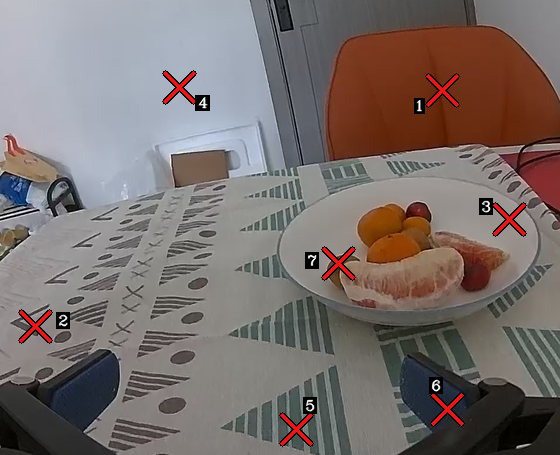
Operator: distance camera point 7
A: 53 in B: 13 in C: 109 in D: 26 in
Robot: B
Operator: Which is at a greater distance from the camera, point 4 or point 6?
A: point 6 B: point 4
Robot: B
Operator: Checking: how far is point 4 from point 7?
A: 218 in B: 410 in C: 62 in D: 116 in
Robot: C
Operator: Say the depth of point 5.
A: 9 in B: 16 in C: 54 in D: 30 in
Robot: A
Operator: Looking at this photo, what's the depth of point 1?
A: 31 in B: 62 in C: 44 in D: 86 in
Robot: A
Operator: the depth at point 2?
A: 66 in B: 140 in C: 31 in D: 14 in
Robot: D
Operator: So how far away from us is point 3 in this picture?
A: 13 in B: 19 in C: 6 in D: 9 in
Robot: A
